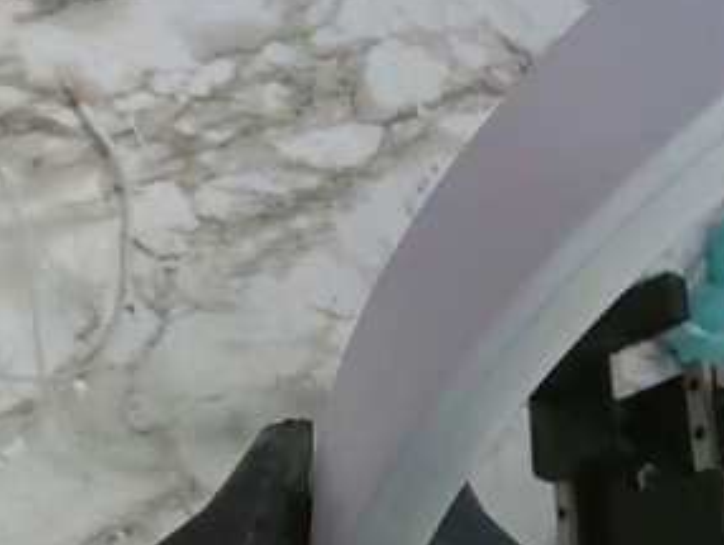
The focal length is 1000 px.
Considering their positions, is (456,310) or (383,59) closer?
(456,310)

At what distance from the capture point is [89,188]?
50.8 centimetres

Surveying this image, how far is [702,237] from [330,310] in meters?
0.37

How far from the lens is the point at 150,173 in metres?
0.53

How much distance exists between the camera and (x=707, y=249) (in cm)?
79.5

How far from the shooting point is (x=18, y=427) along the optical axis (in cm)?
47.4

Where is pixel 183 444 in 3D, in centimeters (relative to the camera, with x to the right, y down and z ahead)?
(-9.3, 9.1, 52.1)

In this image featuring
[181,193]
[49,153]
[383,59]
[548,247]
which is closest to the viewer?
[548,247]

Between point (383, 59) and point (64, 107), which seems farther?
point (383, 59)

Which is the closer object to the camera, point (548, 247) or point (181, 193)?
point (548, 247)

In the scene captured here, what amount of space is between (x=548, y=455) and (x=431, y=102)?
0.952 ft

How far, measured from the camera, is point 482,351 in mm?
82

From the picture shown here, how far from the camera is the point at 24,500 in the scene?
0.47 meters

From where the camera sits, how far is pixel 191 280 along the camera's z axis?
1.755ft

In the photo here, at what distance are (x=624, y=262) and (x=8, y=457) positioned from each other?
1.461ft

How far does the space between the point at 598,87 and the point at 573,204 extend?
13 mm

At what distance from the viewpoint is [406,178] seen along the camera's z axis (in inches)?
24.74

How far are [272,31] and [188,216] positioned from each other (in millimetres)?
124

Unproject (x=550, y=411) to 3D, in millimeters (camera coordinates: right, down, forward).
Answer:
(84, 62, 439)

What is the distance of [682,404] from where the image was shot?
393mm

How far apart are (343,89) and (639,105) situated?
0.54 meters

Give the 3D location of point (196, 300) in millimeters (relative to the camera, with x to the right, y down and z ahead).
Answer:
(-88, 15, 536)

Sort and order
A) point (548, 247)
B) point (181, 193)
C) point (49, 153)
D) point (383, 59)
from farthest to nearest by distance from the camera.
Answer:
point (383, 59) > point (181, 193) > point (49, 153) > point (548, 247)
